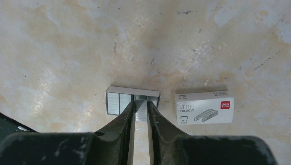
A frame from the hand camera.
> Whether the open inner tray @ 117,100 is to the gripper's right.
no
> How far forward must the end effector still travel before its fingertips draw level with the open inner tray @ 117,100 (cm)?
Roughly 0.5 centimetres ahead of the tips.
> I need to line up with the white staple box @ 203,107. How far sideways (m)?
0.061 metres to the right to line up with the white staple box @ 203,107.
